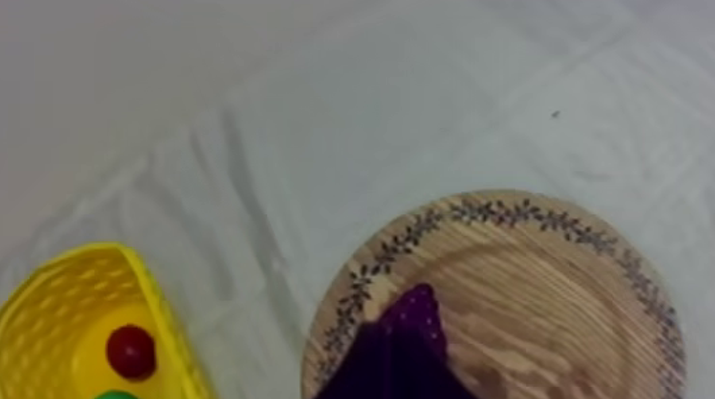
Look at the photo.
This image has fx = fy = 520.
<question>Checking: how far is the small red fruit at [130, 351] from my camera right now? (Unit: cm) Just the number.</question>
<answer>44.7</answer>
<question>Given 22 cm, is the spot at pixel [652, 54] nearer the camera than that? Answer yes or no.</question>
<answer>no</answer>
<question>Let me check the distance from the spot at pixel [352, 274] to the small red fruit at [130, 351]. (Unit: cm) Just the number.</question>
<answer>22.7</answer>
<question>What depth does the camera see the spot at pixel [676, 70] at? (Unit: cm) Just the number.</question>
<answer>50.4</answer>
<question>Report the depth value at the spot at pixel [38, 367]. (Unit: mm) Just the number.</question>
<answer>416</answer>
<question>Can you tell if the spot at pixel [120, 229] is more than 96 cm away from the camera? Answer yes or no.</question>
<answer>no</answer>
